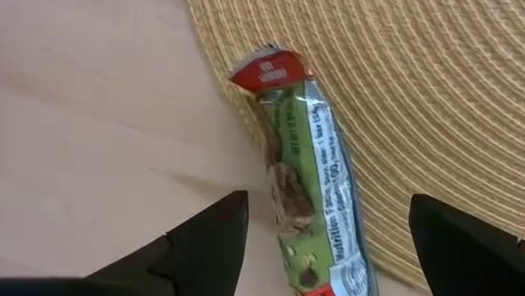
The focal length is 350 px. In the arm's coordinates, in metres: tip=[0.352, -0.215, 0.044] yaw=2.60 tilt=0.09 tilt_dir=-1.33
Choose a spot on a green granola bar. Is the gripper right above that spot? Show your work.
Green granola bar: at (312, 211)
Going straight down, the gripper lands at: (335, 194)
Offset right in the image ≈ -0.007 m
Offset up in the image ≈ -0.005 m
Image right, in the arm's axes = (cos(yaw), sin(yaw)) = (cos(2.60), sin(2.60)) = (-0.857, 0.516)
Image up, in the arm's axes = (-sin(yaw), cos(yaw)) = (-0.516, -0.857)
Move = offset right × image right + offset up × image up = -0.007 × (-0.857, 0.516) + (-0.005) × (-0.516, -0.857) = (0.009, 0.001) m
New position = tip + move = (0.352, -0.215) + (0.009, 0.001) = (0.361, -0.214) m
Length of the move = √(0.009² + 0.001²) = 0.009 m
Lined up (within 0.02 m)? 0.009 < 0.02, so yes
